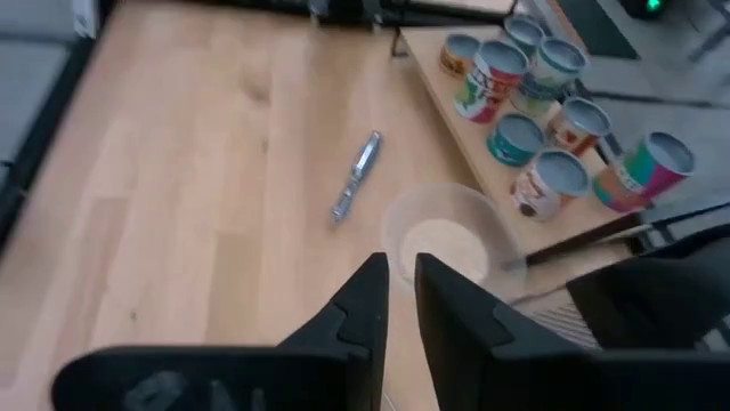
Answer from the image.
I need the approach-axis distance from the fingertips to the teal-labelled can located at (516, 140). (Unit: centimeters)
35.2
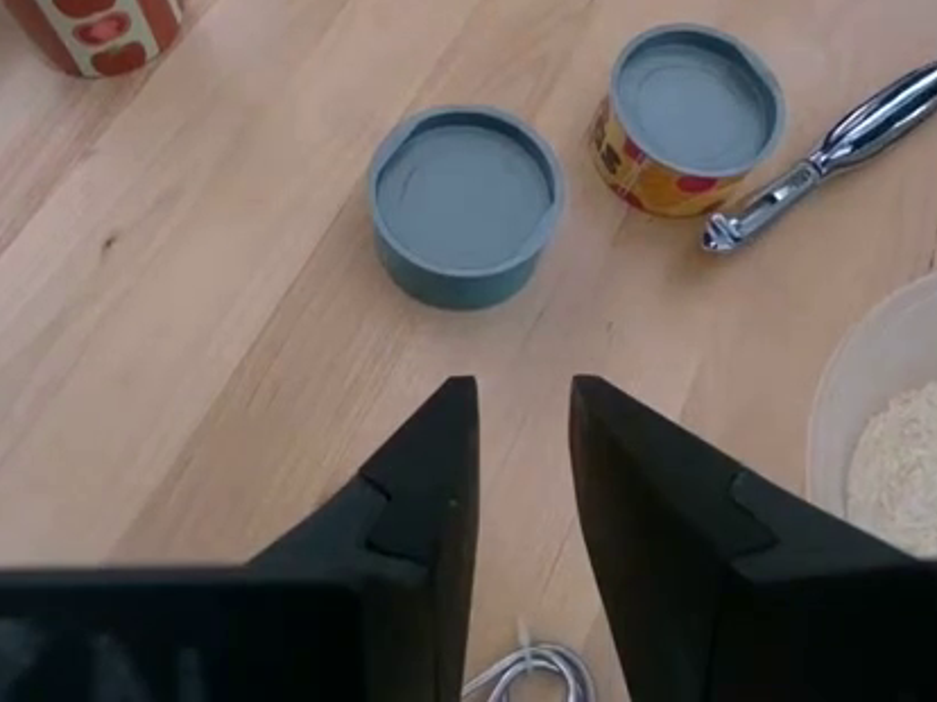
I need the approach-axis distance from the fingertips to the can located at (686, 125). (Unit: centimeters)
16.9
